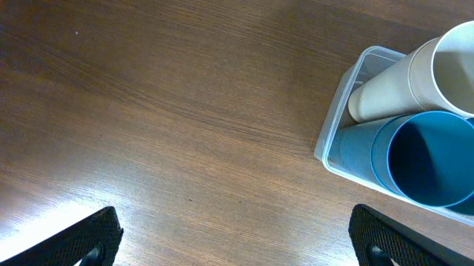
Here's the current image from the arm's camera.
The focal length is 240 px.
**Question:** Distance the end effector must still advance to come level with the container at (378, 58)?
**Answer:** 0.273 m

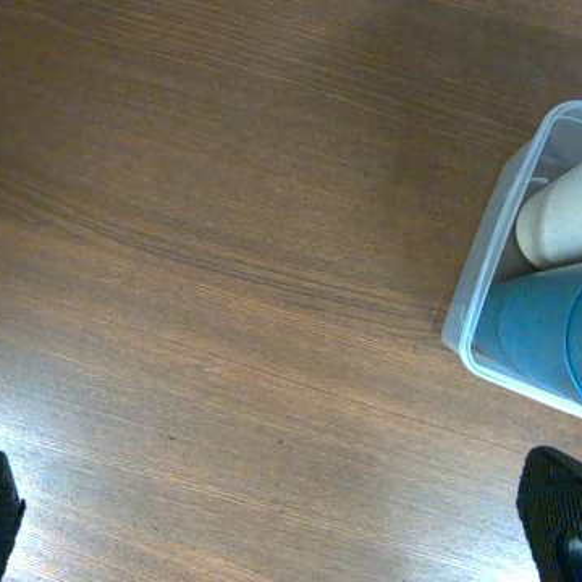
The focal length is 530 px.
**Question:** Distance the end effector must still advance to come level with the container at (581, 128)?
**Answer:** 0.273 m

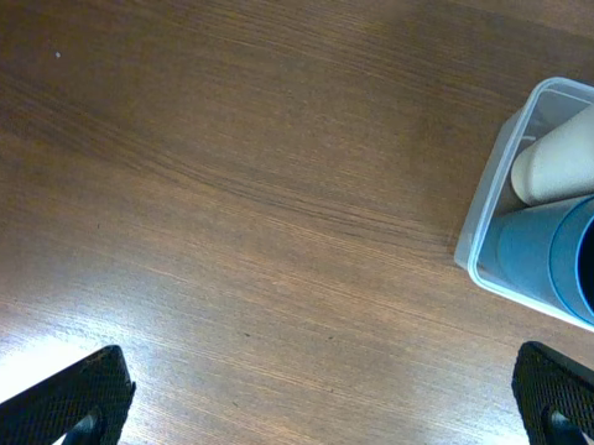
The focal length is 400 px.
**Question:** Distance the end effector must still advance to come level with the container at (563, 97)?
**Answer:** 0.270 m

